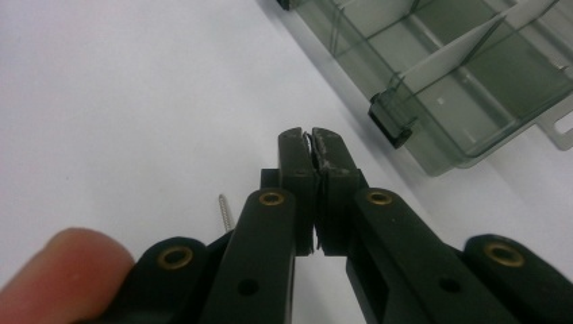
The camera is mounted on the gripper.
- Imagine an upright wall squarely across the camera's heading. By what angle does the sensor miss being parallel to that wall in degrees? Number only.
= 74
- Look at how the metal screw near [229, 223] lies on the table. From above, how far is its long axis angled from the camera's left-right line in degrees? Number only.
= 72
